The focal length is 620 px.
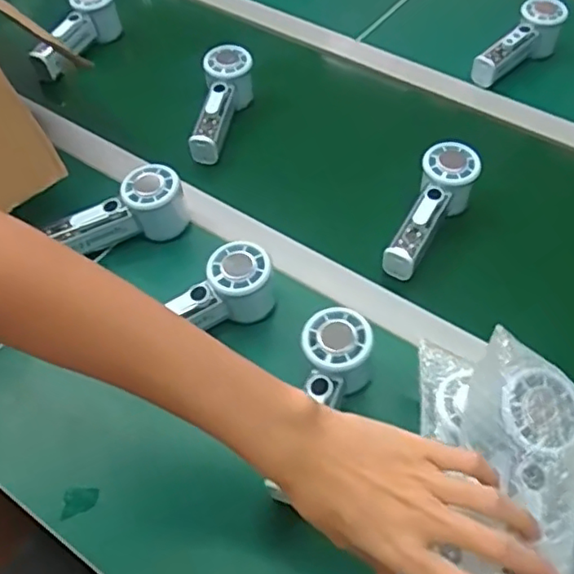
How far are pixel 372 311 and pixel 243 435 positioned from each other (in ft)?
0.941

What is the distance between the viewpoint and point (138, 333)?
1.141 feet

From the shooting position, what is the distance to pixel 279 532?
0.491 meters

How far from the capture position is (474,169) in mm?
617

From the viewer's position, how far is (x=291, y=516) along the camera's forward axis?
1.607 feet

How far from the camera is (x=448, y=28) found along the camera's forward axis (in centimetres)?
87.7

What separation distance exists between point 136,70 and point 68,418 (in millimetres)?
493

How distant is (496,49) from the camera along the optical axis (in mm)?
762

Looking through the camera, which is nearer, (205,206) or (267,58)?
(205,206)

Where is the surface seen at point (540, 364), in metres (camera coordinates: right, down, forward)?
(0.169, 0.051, 0.407)

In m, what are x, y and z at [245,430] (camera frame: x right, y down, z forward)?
(-0.024, 0.084, 0.363)

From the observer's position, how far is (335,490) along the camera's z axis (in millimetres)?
364

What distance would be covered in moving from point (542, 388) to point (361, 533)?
150 mm

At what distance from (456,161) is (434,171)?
2.8 centimetres

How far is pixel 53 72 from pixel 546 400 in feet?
2.358

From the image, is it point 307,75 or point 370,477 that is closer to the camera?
point 370,477

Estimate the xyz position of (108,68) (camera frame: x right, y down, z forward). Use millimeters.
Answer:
(-243, -296, 834)

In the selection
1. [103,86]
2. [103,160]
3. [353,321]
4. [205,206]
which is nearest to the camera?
[353,321]

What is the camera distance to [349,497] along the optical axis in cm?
36.3

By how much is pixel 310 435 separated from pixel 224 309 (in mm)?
214

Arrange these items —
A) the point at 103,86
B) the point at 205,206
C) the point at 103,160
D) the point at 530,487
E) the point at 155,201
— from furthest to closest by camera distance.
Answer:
the point at 103,86 → the point at 103,160 → the point at 205,206 → the point at 155,201 → the point at 530,487

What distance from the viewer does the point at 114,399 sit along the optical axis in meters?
0.542

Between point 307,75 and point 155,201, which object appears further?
point 307,75
